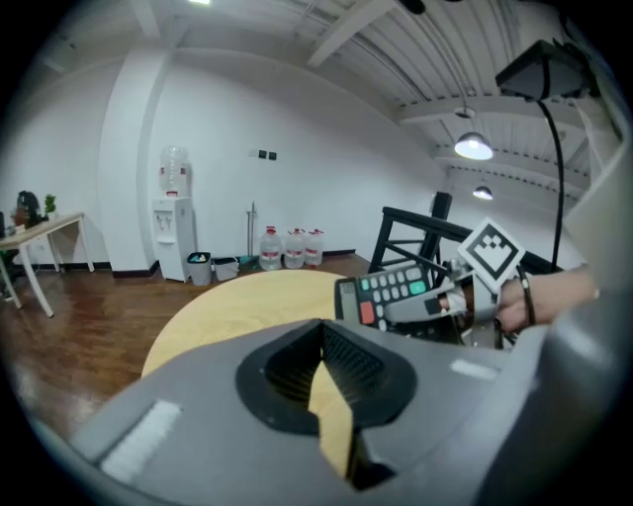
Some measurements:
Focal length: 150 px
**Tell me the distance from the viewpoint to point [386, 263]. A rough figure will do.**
3 ft

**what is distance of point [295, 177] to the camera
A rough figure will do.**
6 ft

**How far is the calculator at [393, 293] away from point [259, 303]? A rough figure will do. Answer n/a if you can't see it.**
1 ft

